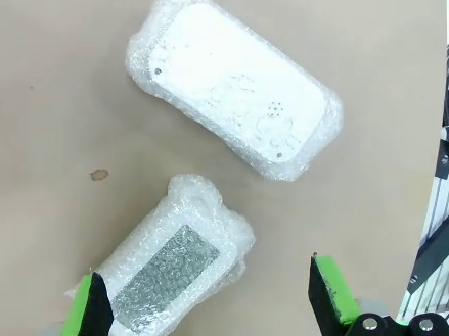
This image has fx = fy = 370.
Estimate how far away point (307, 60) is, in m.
0.314
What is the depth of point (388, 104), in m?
0.329
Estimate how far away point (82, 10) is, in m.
0.291
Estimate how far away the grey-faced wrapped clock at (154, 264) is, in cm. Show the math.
Physical size ≈ 8.3 cm
Edge pixels: (128, 236), (193, 307)
Size in pixels = √((193 − 128)² + (307 − 236)²) = 96 px
Distance = focal length × physical size / size in pixels = 370 × 8.3 / 96 = 32.0 cm
